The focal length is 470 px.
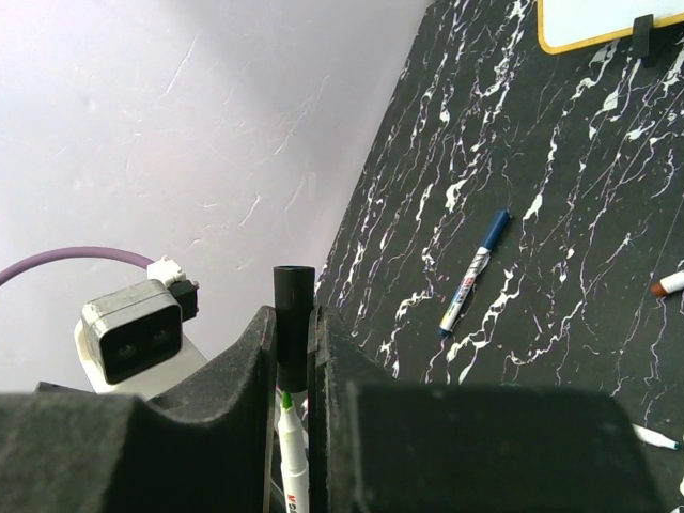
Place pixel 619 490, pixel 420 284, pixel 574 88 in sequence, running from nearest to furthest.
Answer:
pixel 619 490 → pixel 574 88 → pixel 420 284

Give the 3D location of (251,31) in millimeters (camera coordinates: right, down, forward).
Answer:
(-140, -347, 710)

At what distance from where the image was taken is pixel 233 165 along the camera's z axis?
729mm

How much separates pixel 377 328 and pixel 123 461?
567 millimetres

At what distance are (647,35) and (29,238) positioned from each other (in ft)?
2.407

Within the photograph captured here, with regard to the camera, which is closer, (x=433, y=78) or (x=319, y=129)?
(x=433, y=78)

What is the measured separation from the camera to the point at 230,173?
2.391 feet

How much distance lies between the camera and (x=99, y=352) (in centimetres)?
20.9

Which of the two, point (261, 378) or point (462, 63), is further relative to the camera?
point (462, 63)

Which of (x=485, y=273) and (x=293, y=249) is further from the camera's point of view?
(x=293, y=249)

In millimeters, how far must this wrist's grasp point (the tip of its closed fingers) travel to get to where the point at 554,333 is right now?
305

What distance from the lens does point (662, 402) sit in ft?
0.992

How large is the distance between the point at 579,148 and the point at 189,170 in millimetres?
527

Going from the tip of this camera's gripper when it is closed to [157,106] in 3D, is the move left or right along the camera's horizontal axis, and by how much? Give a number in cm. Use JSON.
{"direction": "left", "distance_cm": 25.6}

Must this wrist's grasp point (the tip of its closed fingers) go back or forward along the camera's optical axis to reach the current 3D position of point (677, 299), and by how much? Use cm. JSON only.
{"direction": "forward", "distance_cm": 16.9}

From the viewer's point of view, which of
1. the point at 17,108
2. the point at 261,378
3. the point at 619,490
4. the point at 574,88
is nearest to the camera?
the point at 619,490

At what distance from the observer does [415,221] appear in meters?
0.606

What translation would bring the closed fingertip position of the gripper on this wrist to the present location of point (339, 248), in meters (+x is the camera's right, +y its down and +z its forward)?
(0.009, -0.032, 0.610)

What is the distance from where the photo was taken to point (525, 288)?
42.5cm

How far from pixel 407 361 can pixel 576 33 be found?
364 millimetres

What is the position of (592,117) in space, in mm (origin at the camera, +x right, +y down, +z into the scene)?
(228, -127, 430)

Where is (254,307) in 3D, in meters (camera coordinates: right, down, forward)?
(-0.148, 0.086, 0.779)

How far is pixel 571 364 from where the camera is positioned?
36.2 cm

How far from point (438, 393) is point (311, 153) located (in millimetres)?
772

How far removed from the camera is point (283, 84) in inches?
29.29

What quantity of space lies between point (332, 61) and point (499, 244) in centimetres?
47.0

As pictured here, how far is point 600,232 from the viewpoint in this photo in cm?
38.2
